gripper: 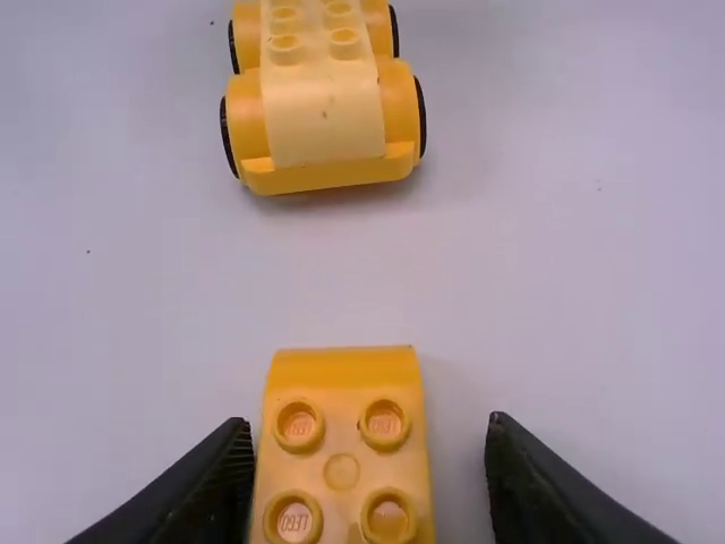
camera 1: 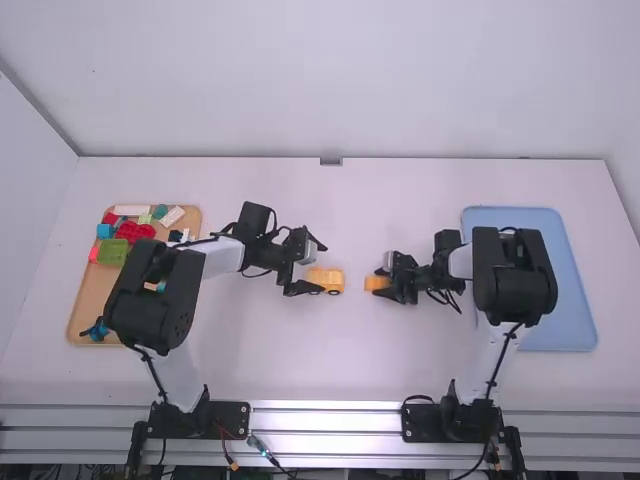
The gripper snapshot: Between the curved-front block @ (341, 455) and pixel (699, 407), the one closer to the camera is the curved-front block @ (341, 455).
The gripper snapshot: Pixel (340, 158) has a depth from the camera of 0.12 m.
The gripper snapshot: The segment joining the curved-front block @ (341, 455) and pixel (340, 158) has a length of 0.08 m.
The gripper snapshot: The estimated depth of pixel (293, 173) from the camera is 0.13 m.
